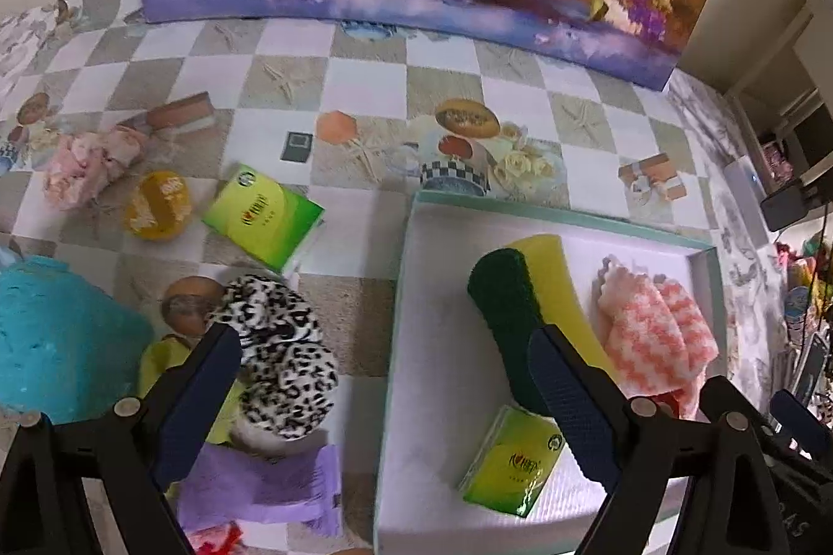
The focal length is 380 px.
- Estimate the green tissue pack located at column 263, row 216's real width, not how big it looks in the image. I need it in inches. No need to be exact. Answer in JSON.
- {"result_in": 2}
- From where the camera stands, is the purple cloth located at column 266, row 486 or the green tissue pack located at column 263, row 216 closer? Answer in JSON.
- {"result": "purple cloth"}
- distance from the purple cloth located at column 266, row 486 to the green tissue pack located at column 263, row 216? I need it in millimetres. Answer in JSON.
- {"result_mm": 157}
